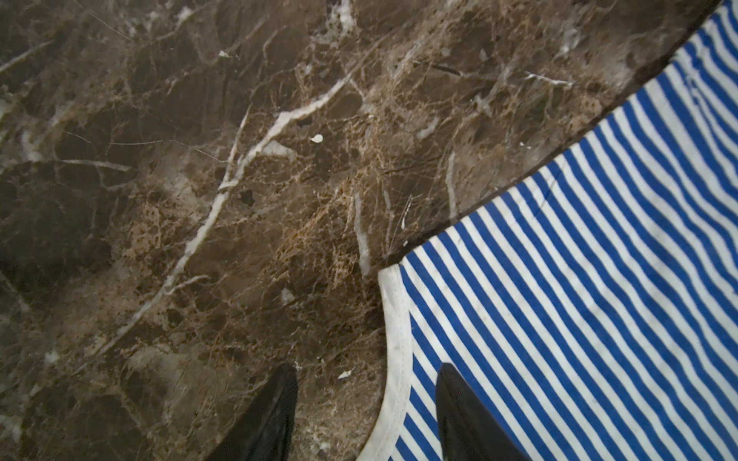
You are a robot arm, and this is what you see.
- Does reaching the white-trimmed armhole mean moving the hand left or right?
- Right
- How far ahead, along the approach direction, is the white-trimmed armhole from the gripper fingers? Answer in mm. Roughly is fine. Spell it out.
- Thirty-nine millimetres
